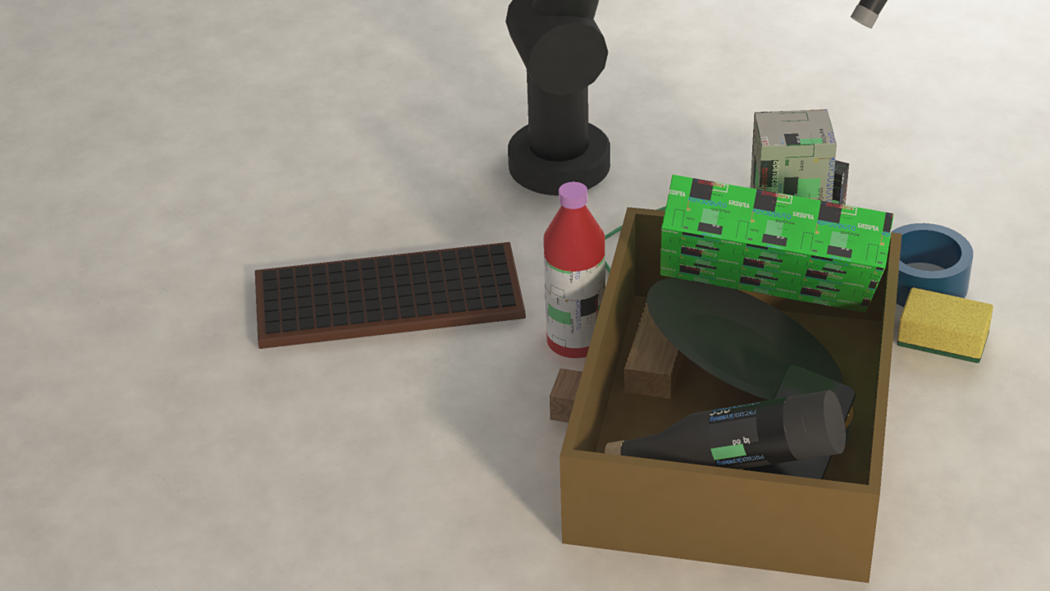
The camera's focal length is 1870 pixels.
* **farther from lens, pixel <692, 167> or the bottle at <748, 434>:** Pixel <692, 167>
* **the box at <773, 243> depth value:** 1.86 metres
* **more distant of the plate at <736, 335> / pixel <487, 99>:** Pixel <487, 99>
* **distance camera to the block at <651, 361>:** 2.00 metres
